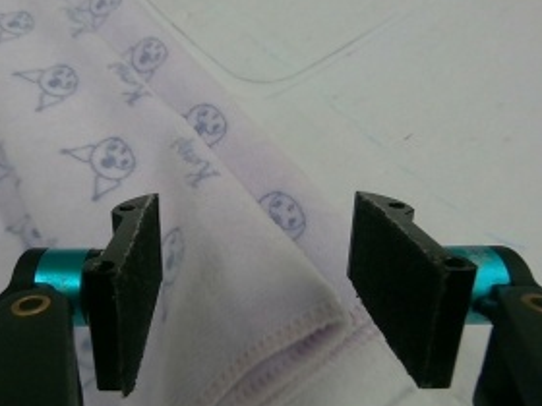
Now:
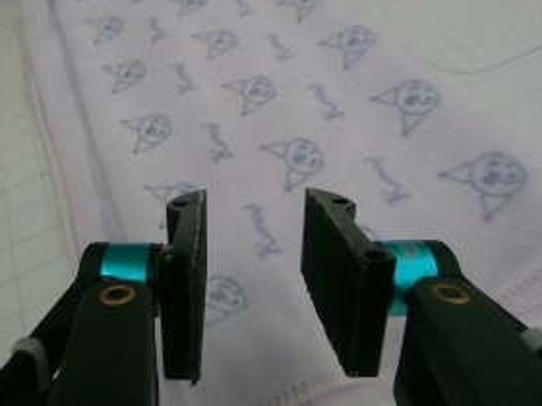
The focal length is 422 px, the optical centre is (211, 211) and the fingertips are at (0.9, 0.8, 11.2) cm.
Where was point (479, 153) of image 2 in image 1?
[263, 191]
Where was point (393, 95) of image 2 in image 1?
[184, 121]
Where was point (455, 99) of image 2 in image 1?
[243, 127]
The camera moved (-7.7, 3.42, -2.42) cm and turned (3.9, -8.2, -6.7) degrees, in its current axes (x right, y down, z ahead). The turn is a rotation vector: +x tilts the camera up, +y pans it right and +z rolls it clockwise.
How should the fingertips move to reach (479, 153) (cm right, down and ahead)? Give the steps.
Match in image 1: (263, 191)
Lens distortion: small
With the camera's turn undone = (263, 191) rotated by (-3.9, 8.2, 6.7) degrees = (326, 230)
Disparity in x = 326 − 479 = -153 px
Pixels from centre = 326 − 211 = 115 px
Depth = (focal length × move right − pixels from centre × move ahead) / disparity = (422 × (-7.7) − 115 × (-2.42)) / (-153) = (-3249.4 − (-278.3)) / (-153) = -2971.1 / (-153) = 19.4 cm
Right of the camera ≈ 12.5 cm
Down from the camera ≈ -2.7 cm
Offset = (right, down, depth) − fingertips = (12.5, -2.7, 19.4) − (0.9, 0.8, 11.2) = (11.6, -3.5, 8.2) cm
Would closing now pinch that exact spot? no
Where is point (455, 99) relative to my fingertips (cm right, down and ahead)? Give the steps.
Match in image 1: (243, 127)
Lens distortion: small
With the camera's turn undone = (243, 127) rotated by (-3.9, 8.2, 6.7) degrees = (312, 163)
Disparity in x = 312 − 455 = -143 px
Pixels from centre = 312 − 211 = 101 px
Depth = (focal length × move right − pixels from centre × move ahead) / disparity = (422 × (-7.7) − 101 × (-2.42)) / (-143) = (-3249.4 − (-244.42)) / (-143) = -3004.98 / (-143) = 21.0 cm
Right of the camera ≈ 12.3 cm
Down from the camera ≈ -5.7 cm
Offset = (right, down, depth) − fingertips = (12.3, -5.7, 21.0) − (0.9, 0.8, 11.2) = (11.4, -6.5, 9.8) cm
Would closing now pinch that exact spot? no
